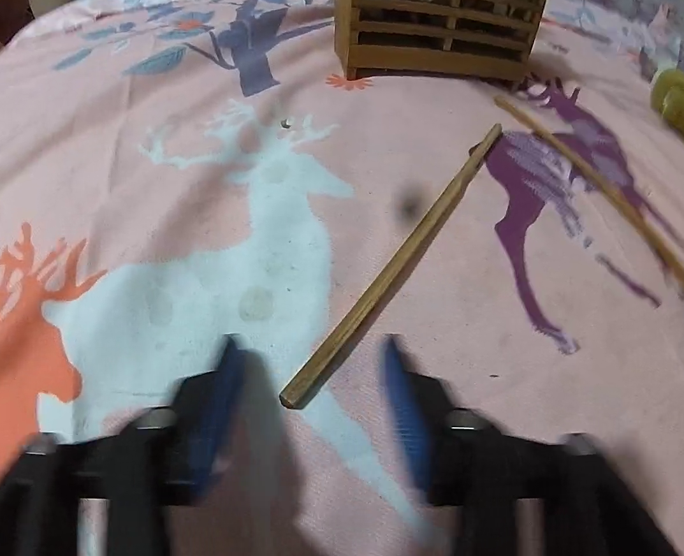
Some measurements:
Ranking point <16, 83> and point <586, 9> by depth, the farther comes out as point <586, 9>.
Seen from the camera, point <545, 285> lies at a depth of 15.5 cm.
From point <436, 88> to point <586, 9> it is 52.2 cm.
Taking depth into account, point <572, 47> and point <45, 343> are 53.1 cm apart.
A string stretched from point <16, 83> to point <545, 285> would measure 41.9 cm.
